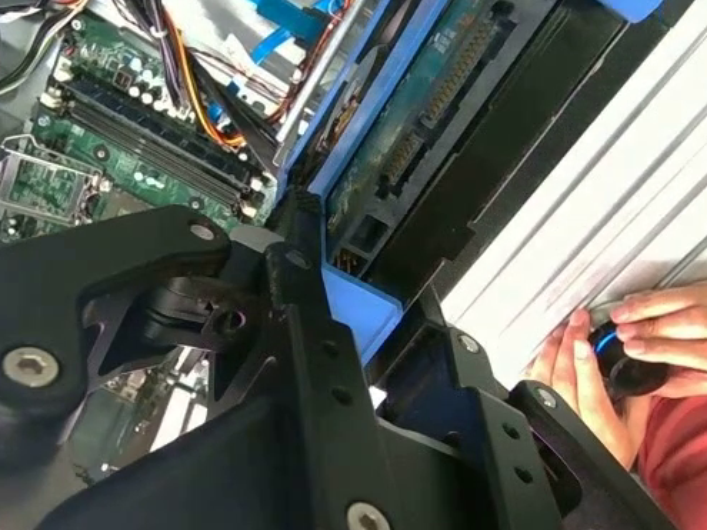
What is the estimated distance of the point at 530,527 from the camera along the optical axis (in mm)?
75

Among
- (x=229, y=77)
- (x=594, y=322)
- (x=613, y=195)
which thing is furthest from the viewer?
(x=594, y=322)

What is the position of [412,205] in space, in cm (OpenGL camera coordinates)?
(1.2, 1.3, -12.4)

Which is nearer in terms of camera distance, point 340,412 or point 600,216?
point 340,412

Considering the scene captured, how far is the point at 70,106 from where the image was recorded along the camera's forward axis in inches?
14.59

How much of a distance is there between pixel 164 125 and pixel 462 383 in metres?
0.330

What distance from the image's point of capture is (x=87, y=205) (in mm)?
409

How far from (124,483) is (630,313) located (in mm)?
458

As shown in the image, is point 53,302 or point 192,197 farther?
point 192,197

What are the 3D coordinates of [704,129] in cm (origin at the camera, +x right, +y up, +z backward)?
(24.5, 9.5, -41.3)

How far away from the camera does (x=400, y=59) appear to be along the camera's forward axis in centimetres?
13.0

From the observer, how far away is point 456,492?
84 mm

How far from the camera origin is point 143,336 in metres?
0.100

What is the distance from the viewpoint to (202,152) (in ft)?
1.273

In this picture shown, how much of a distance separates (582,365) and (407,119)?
1.274ft

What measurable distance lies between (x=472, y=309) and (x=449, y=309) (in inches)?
0.75

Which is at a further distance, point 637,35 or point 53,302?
point 637,35

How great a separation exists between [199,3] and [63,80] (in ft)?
0.333

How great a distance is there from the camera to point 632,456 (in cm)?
50.1

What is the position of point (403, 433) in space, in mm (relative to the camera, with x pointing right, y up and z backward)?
(8, -27, -90)

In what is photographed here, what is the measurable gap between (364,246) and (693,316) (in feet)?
1.255

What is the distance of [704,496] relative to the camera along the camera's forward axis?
0.639m

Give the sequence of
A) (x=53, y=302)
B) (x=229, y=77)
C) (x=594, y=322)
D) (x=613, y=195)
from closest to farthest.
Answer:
1. (x=53, y=302)
2. (x=229, y=77)
3. (x=613, y=195)
4. (x=594, y=322)
